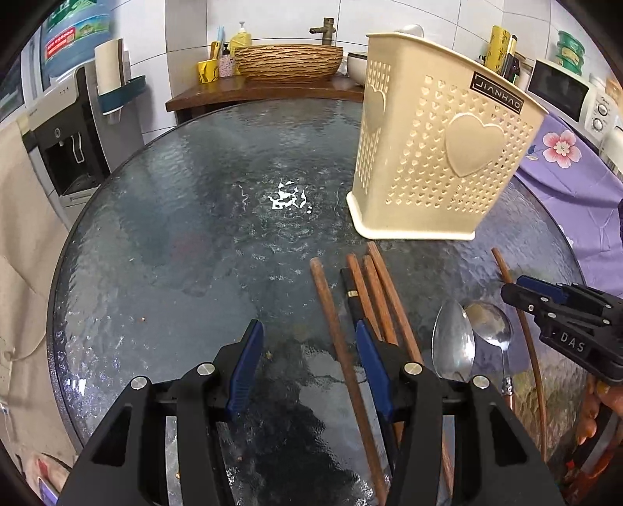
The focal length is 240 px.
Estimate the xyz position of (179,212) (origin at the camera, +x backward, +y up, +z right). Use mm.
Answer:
(-205, 48, -129)

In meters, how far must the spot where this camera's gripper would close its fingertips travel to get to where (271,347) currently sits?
0.030

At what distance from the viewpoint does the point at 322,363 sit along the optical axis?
132 mm

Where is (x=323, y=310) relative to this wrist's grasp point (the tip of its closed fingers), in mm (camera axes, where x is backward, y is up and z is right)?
(-23, 3, 8)

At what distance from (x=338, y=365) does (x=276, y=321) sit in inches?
1.88

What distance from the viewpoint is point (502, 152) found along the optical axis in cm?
12.2

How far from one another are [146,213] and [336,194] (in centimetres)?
19.9

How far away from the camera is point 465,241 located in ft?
0.673

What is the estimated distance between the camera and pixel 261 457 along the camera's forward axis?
95 mm

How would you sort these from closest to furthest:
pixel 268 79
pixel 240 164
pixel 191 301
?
1. pixel 191 301
2. pixel 240 164
3. pixel 268 79

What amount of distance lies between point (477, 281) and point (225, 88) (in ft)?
2.739

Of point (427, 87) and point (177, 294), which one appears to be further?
point (177, 294)

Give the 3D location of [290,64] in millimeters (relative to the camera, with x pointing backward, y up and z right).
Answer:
(-534, 591, -61)

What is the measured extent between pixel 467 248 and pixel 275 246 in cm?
18.3

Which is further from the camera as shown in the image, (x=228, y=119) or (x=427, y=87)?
(x=228, y=119)

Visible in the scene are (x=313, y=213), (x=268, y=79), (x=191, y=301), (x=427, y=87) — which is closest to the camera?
(x=427, y=87)

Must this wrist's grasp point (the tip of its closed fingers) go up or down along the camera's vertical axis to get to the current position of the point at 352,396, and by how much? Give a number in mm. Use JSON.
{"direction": "down", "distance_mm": 43}

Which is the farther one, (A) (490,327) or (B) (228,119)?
(B) (228,119)

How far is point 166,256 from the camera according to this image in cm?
17.1

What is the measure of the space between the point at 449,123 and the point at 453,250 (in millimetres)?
124

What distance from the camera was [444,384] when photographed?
0.065 meters

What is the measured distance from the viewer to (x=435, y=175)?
144 millimetres

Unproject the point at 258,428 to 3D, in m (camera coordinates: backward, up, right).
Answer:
(-0.106, -0.092, -0.029)

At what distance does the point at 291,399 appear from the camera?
118 mm

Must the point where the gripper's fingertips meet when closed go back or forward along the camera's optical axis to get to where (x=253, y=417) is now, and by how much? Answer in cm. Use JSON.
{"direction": "back", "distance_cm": 2.1}

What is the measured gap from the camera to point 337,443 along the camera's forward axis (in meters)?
0.103

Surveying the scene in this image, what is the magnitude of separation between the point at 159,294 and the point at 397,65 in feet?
0.695
